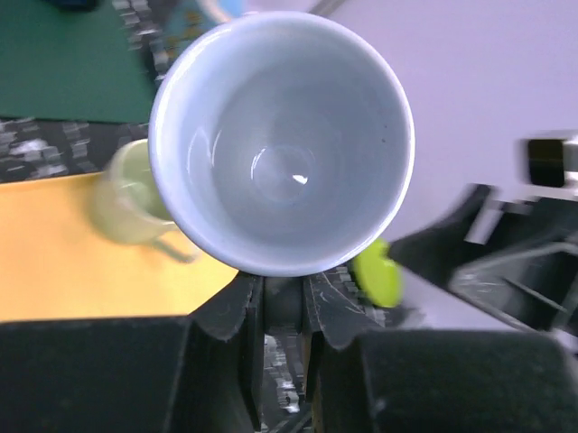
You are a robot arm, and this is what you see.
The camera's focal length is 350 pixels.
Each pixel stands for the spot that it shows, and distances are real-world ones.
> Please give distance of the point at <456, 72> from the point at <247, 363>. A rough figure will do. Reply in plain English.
The straight-line distance between the point at <456, 72> and the point at <247, 363> is 30 inches.
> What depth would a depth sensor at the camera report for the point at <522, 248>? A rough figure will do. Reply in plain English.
From the lens, the point at <522, 248> is about 9 inches away.
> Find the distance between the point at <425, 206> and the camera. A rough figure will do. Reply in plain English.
The point at <425, 206> lies at roughly 30 inches from the camera.
